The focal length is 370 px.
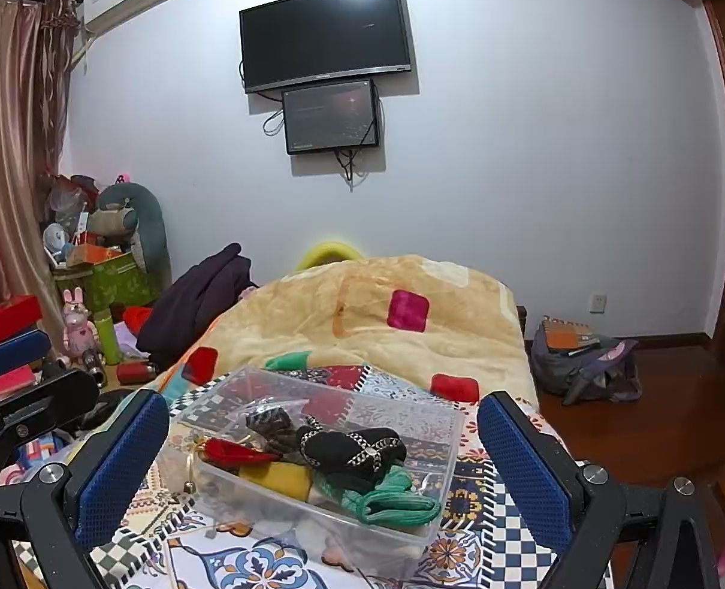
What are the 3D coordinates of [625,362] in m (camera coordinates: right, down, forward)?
(1.050, 0.262, 1.179)

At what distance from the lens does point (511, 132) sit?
1357 mm

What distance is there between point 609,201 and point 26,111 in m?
3.000

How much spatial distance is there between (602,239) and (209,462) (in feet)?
5.705

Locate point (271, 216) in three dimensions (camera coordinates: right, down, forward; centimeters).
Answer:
(-41.8, -36.1, 165.0)

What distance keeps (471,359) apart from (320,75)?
125.4 centimetres

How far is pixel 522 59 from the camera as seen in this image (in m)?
1.232

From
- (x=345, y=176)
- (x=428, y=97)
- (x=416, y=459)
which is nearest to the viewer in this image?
(x=416, y=459)

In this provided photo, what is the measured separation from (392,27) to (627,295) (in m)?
1.609

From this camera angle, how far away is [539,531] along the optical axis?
0.068 m

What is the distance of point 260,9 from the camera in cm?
123.6

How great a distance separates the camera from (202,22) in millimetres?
1344

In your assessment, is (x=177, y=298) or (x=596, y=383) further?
(x=596, y=383)

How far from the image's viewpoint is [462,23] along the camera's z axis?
122.0cm

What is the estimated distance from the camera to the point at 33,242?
1.324 metres

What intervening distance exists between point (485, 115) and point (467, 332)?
3.438 feet

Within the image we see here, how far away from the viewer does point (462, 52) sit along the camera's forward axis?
127.0 centimetres

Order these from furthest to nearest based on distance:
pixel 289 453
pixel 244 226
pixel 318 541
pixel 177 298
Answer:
pixel 244 226 > pixel 177 298 > pixel 289 453 > pixel 318 541

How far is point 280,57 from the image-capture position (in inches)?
51.72

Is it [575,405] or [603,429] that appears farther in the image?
[575,405]

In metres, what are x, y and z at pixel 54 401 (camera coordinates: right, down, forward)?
(-0.111, 0.040, 0.096)

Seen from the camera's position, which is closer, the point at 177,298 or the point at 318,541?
the point at 318,541

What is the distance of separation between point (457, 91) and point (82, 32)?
2.262 metres
